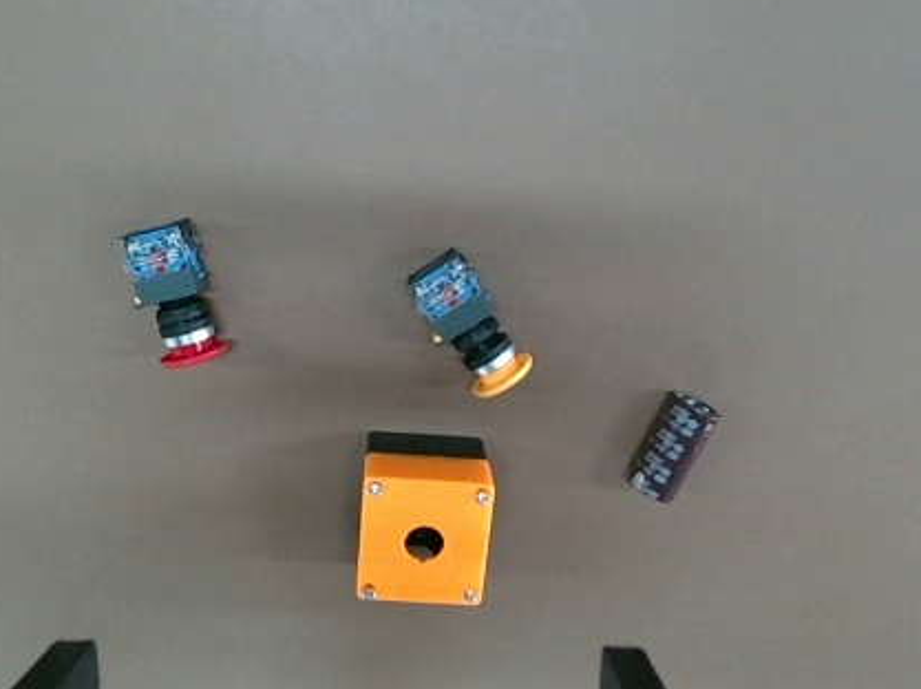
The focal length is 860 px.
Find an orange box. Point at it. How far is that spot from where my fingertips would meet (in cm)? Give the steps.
Where the fingertips would meet: pixel (357, 667), depth ≈ 16.4 cm
Orange box: pixel (431, 491), depth ≈ 46.9 cm
Ahead = object depth − fingertip depth = 46.9 − 16.4 = 30.5 cm
Right of the fingertips ≈ 2.0 cm
Down from the fingertips ≈ 1.4 cm
Straight-line distance = √(ahead² + right² + down²) = √(30.5² + 2.0² + 1.4²) = 30.6 cm
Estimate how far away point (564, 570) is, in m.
0.56
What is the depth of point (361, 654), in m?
0.58
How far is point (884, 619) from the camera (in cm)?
57.5
